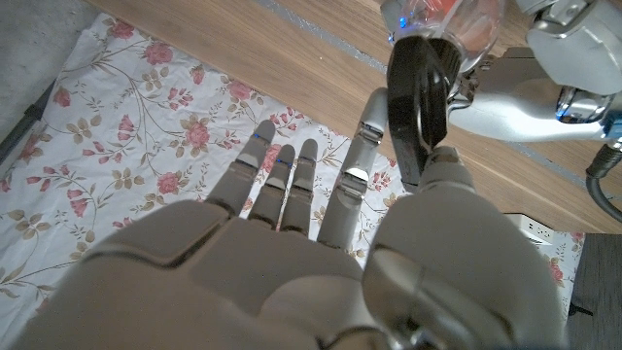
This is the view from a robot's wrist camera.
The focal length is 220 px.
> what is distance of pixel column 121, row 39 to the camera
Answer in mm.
517mm
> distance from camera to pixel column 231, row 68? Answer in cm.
52.7cm
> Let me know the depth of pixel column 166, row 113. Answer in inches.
20.9in
